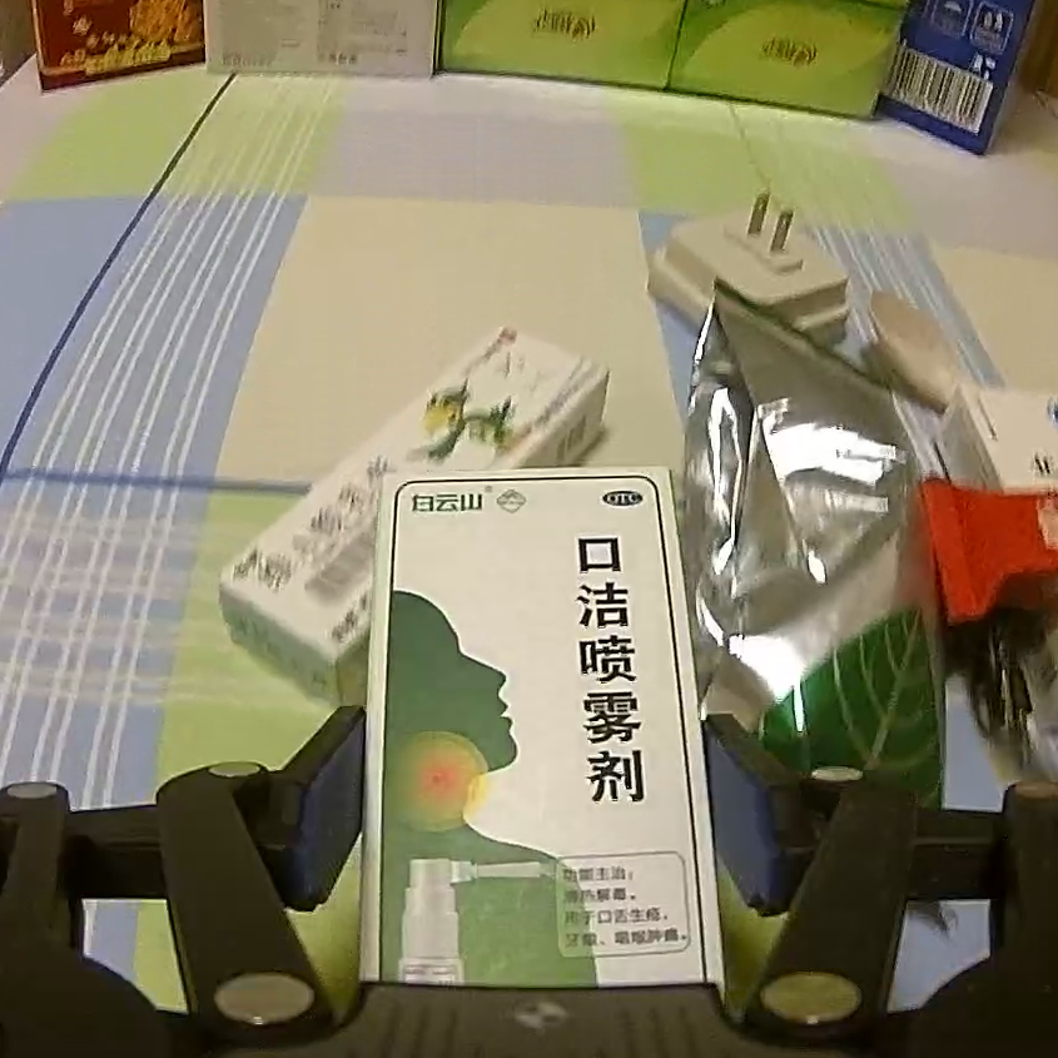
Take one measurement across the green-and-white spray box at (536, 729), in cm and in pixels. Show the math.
Physical size ≈ 5.3 cm
Opposite edges: (367, 729), (700, 729)
Apparent size = 700 - 367 = 333 px
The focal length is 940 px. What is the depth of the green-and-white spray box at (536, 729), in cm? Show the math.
Depth = focal length × physical size / apparent size = 940 × 5.3 / 333 = 15.0 cm
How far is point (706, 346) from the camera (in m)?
0.286
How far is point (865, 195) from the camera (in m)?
0.451
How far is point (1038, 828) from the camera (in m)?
0.081
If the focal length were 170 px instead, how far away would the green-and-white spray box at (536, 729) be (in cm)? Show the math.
Depth = focal length × physical size / apparent size = 170 × 5.3 / 333 = 2.7 cm
